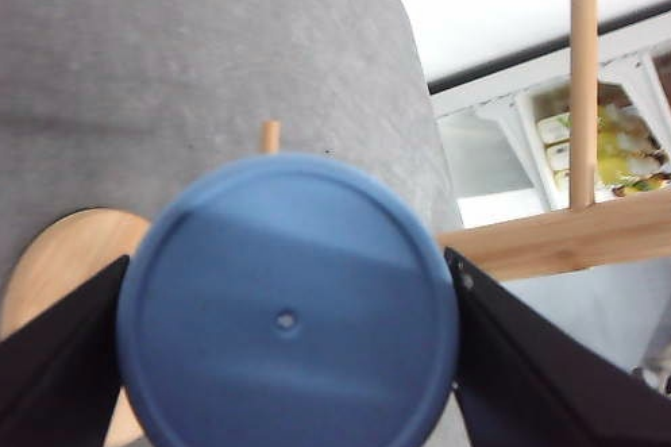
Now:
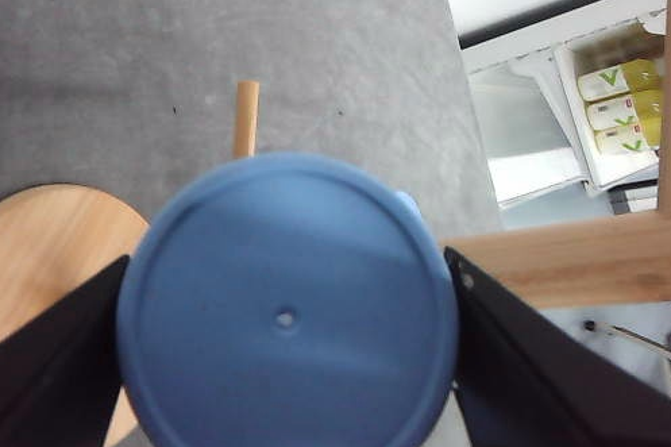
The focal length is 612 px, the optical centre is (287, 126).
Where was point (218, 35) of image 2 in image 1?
[225, 84]
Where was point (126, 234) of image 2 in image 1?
hidden
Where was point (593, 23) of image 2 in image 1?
[549, 73]
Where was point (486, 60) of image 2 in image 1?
[453, 105]
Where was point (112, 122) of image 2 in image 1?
[142, 157]
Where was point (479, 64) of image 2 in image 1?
[447, 109]
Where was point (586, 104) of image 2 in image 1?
[546, 147]
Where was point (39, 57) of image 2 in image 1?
[86, 102]
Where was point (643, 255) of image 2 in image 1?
[559, 239]
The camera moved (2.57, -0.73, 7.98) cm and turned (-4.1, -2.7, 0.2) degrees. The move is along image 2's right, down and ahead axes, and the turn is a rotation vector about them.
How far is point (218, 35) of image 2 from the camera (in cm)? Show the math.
Match in image 1: (225, 84)
Lens distortion: small
With the camera's turn undone = (225, 84) rotated by (4.1, 2.7, -0.2) degrees = (253, 40)
Shift in x = 253 - 218 = 35 px
Pixels from centre = 253 - 287 = -34 px
Depth = (focal length · move right - pixels from centre · move ahead) / shift = (612 · 2.57 - (-34) · 7.98) / 35 = (1572.84 - (-271.32)) / 35 = 1844.16 / 35 = 52.7 cm
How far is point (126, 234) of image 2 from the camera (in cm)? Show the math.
Match in image 1: hidden, so can't triangulate
Depth by eye ≈ 38.6 cm
